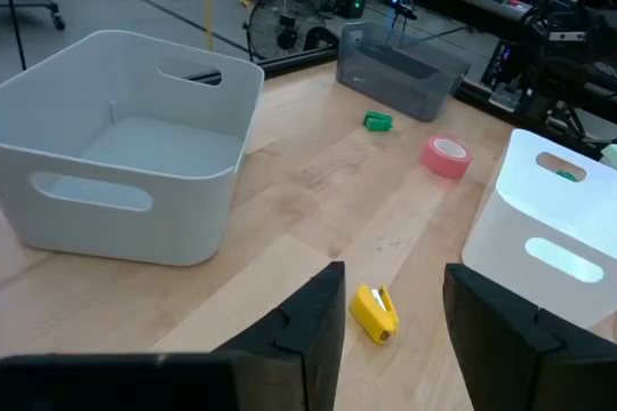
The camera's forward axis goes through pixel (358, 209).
### Estimate where the small yellow stapler is relative to the camera in 3D, returning x, y, z in metres with axes x forward, y right, z down.
(0.250, 0.009, 0.064)

### Please report the offset of the red tape roll from the fingertips as a signed x, y, z triple in metres along the camera axes x forward, y right, z down.
(0.338, 0.095, -0.084)

